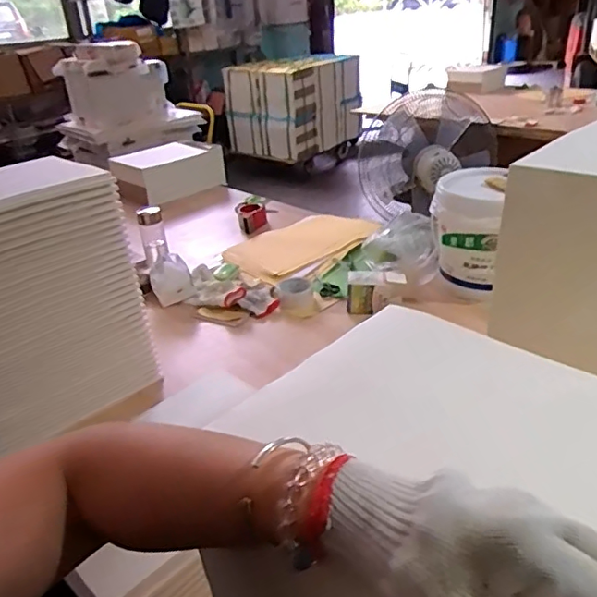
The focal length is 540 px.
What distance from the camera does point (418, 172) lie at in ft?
5.220

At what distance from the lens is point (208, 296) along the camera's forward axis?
135.0 centimetres

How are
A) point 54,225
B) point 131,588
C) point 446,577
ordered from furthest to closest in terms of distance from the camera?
point 54,225, point 131,588, point 446,577

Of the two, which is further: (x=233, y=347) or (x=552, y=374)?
(x=233, y=347)

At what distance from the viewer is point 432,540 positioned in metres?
0.233

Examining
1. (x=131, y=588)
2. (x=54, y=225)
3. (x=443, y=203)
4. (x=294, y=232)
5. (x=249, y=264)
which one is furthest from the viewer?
(x=294, y=232)

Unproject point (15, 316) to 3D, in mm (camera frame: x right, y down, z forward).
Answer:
(-470, 30, 901)

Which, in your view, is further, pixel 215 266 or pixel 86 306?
pixel 215 266

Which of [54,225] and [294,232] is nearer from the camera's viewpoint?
[54,225]

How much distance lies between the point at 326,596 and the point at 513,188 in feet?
1.475

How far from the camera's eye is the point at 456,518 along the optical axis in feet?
0.771

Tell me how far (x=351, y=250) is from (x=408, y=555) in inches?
49.80

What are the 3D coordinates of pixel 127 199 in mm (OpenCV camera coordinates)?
(-632, -368, 2016)

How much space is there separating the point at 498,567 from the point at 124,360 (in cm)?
89.9

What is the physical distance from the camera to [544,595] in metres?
0.211

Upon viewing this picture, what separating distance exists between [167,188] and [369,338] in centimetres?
173.2

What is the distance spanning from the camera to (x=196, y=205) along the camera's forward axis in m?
2.103

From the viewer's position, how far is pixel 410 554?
0.234m

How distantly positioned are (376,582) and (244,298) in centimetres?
108.9

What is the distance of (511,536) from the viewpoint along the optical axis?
0.222 metres

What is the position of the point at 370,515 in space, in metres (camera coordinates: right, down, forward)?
(0.034, 0.101, 0.254)

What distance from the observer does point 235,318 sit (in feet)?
4.215

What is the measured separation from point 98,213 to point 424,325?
67.8 cm
